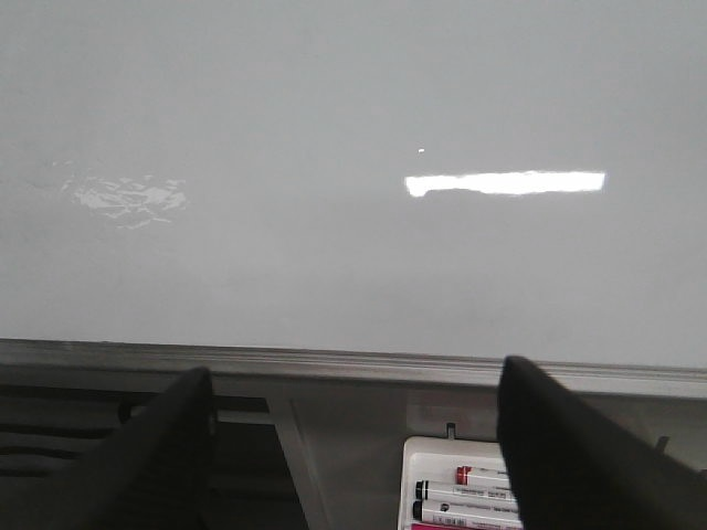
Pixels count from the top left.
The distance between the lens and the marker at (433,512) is 16.7 in.
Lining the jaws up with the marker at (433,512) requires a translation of 2.4 in right and 10.5 in down.
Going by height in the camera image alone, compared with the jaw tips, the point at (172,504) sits lower.
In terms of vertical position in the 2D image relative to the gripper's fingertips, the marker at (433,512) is further down.
